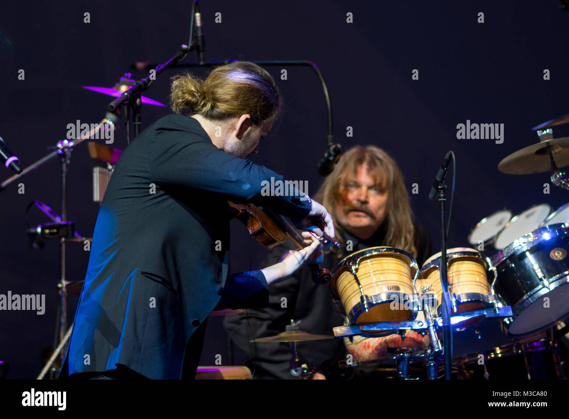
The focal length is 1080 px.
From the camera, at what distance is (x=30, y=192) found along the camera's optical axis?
9.02 meters

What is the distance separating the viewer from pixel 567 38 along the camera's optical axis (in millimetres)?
9570

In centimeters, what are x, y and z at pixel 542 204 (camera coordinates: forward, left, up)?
(959, -230, 5)

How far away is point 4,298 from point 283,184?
575cm

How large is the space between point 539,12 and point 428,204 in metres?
1.95

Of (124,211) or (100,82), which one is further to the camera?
(100,82)

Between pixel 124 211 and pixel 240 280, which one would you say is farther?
pixel 240 280

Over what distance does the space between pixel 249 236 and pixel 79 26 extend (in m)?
2.31

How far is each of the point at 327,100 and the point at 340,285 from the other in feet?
3.92

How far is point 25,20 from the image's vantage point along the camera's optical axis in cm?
868

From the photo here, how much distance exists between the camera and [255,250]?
9.36 meters

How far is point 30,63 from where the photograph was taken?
347 inches

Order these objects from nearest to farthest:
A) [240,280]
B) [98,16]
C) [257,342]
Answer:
[240,280]
[257,342]
[98,16]

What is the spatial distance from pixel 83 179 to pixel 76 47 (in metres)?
1.14

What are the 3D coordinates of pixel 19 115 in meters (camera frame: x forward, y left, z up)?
(8.92, 2.19, 0.77)

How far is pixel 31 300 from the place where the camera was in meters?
8.95

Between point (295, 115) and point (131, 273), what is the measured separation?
20.9ft

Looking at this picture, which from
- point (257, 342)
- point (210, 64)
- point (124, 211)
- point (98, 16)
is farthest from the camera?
point (98, 16)

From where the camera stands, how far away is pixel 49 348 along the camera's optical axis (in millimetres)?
8797

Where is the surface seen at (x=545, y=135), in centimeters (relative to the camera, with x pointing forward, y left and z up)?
(653, -158, 45)

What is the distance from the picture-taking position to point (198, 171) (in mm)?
3375

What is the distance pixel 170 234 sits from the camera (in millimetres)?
3496

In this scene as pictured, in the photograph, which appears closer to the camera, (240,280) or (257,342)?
(240,280)
